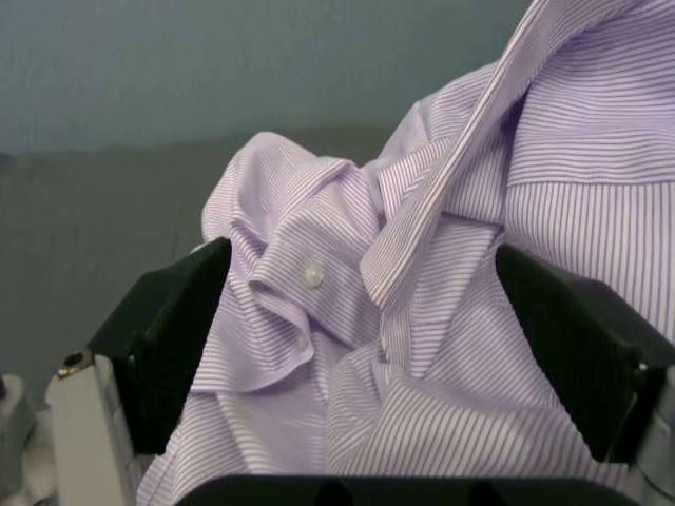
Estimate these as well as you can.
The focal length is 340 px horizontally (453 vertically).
Who's farther from the camera here, the surface at x=165, y=44 or the surface at x=371, y=99?
Answer:
The surface at x=371, y=99
Work out which of the surface at x=582, y=409 and the surface at x=180, y=104 is closer to the camera.
Answer:
The surface at x=582, y=409
Does the surface at x=309, y=167 fall at a range of less than 500 millimetres from the camera? Write 1 for yes and 0 for no.
Answer:
1
From where this photo was taken, how far away is the surface at x=382, y=45?
Answer:
458 millimetres
What's the distance between the surface at x=309, y=167 and the surface at x=582, y=409?
Answer:
203 millimetres
Is the surface at x=275, y=464 more than 120 millimetres from where the picture was taken? Write 1 for yes and 0 for no.
Answer:
1
